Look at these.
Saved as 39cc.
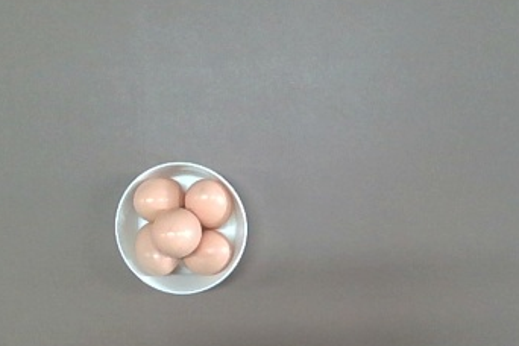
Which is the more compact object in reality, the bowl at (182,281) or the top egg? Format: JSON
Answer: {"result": "top egg"}
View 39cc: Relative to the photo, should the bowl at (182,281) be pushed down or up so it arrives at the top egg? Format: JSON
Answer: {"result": "up"}
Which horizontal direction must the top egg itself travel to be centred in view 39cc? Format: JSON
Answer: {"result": "right"}
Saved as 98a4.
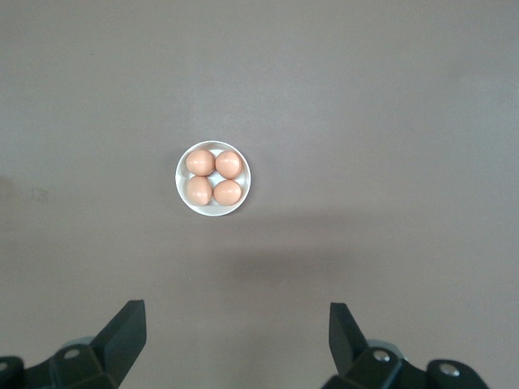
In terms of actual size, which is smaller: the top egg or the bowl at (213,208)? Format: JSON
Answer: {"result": "top egg"}
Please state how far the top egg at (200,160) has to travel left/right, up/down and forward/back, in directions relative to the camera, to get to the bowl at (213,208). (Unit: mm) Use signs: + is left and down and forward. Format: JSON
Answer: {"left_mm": -17, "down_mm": 76, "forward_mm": 24}
